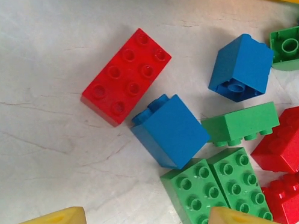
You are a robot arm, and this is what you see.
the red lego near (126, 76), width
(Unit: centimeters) The red lego near (126, 76): about 3.2 centimeters.
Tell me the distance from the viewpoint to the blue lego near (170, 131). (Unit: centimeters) That's 15.1 centimeters.
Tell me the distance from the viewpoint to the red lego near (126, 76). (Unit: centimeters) Depth: 15.7 centimeters.
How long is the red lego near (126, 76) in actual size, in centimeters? Approximately 6.5 centimeters.
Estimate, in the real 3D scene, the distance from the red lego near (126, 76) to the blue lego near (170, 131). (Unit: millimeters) That's roughly 47 millimeters.
